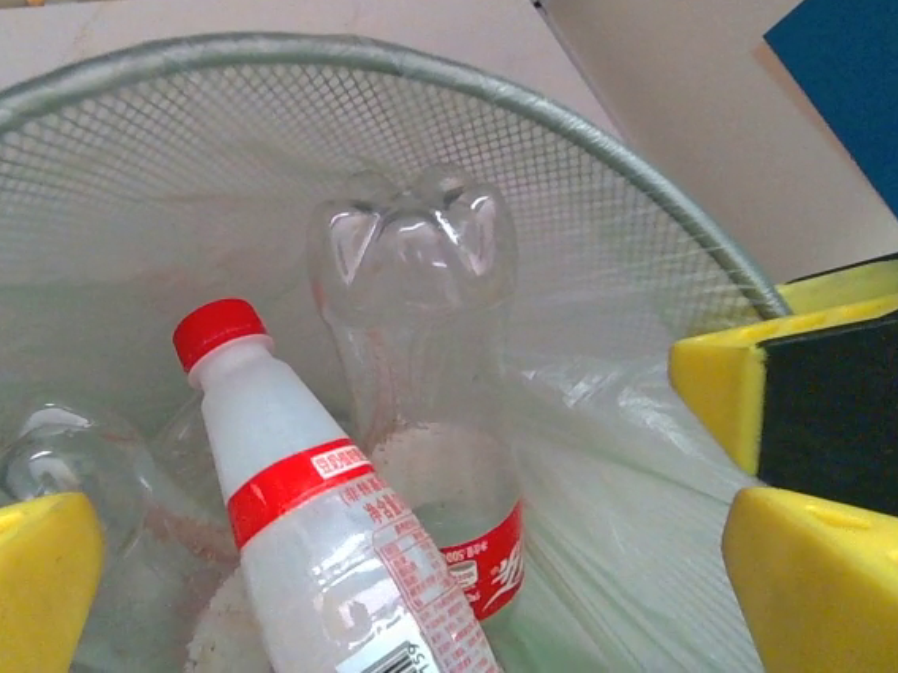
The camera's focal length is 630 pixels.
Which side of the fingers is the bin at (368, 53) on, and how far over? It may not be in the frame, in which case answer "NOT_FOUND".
1.1 cm to the left
